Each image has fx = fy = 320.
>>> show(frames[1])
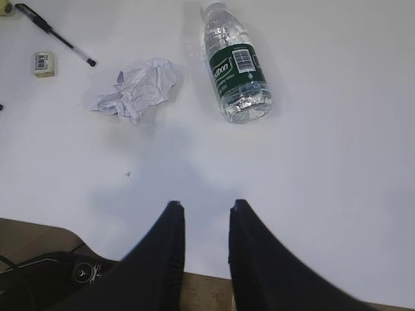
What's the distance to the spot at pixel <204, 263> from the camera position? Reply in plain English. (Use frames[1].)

Somewhere near 14.3 inches.

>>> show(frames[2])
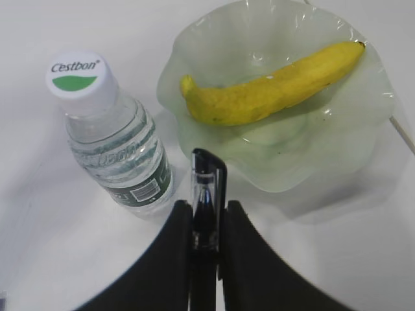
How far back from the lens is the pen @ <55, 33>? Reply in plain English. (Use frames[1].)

It's about 17.6 inches away.

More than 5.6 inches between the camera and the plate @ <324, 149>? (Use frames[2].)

Yes.

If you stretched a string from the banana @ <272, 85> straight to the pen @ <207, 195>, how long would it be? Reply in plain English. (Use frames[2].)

Somewhere around 9.6 inches.

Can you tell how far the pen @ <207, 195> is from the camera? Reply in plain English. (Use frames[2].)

Roughly 4.2 inches from the viewpoint.

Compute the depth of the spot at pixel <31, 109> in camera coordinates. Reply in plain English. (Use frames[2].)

I'd estimate 14.6 inches.

